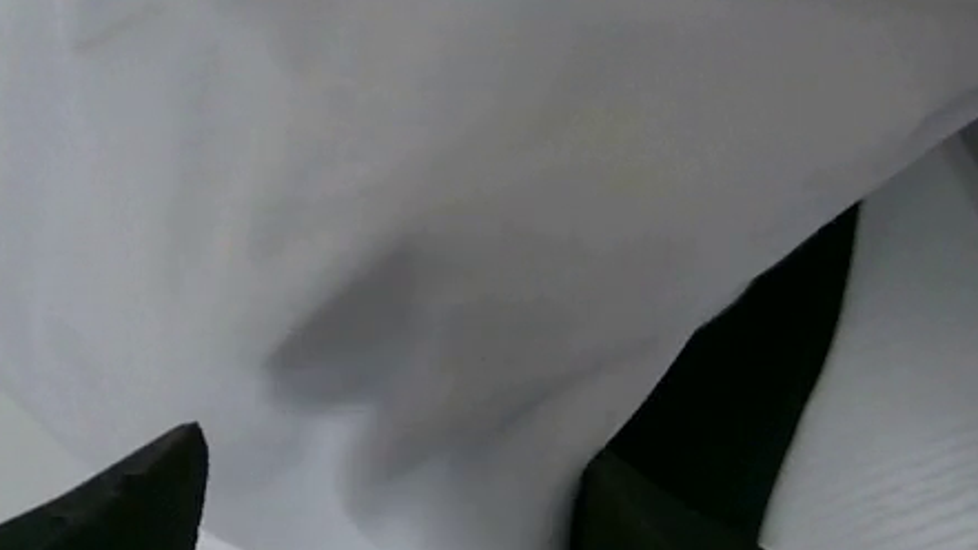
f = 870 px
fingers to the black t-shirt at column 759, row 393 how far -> About 0.12 m.
